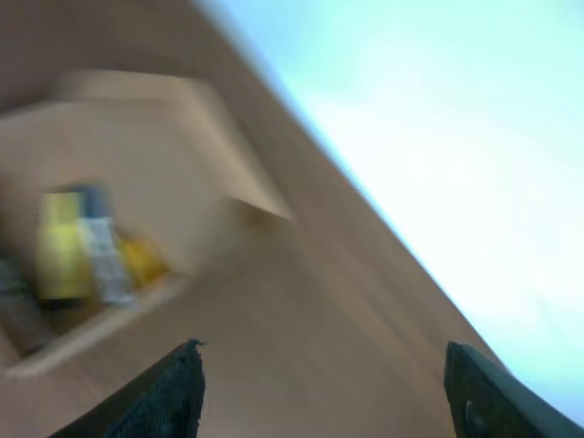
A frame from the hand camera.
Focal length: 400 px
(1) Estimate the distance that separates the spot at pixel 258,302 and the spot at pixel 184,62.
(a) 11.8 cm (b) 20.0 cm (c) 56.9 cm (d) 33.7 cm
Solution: d
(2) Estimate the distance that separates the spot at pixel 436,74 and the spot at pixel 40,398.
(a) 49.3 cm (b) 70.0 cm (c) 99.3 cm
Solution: a
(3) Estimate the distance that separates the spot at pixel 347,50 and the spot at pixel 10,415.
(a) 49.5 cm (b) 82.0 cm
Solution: a
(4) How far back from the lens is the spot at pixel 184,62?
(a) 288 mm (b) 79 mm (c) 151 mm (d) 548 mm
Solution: d
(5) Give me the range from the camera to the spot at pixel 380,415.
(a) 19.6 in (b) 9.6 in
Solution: a
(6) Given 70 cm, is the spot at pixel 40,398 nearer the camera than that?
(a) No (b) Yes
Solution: b
